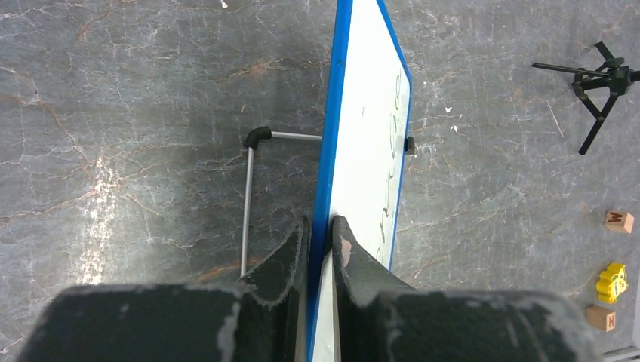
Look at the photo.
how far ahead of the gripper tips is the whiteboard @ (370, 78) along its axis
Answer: ~3.1 in
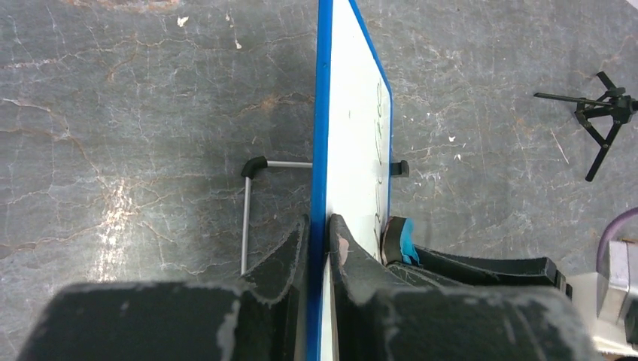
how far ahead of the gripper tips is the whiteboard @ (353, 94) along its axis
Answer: ~2.8 in
